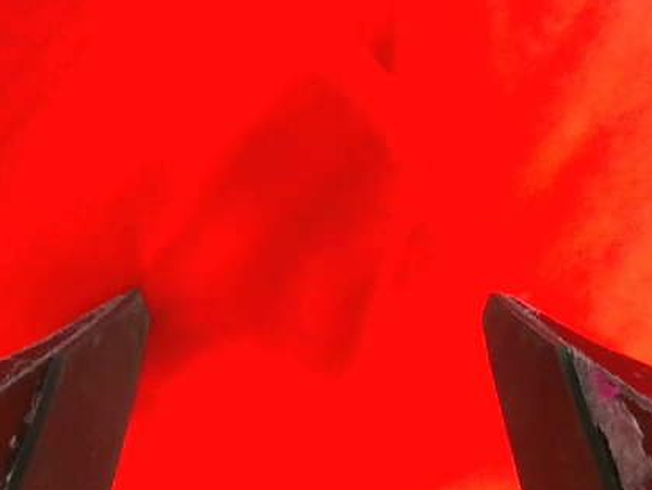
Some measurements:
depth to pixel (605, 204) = 7 in
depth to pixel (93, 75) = 6 in
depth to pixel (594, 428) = 4 in
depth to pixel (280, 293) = 6 in
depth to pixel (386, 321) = 6 in
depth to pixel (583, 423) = 4 in
